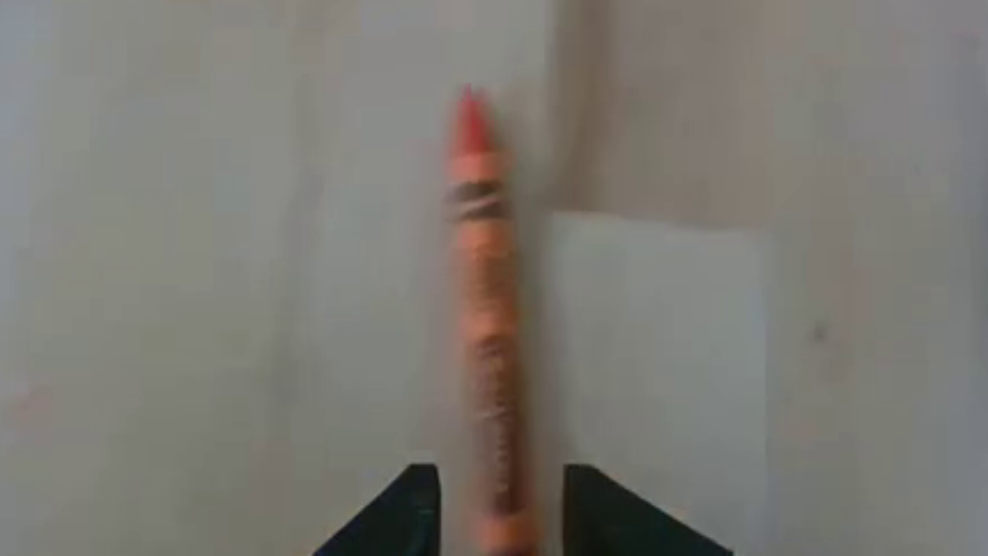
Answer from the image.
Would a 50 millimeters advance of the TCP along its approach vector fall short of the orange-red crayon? no
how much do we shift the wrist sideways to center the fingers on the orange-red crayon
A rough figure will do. left 2 millimeters
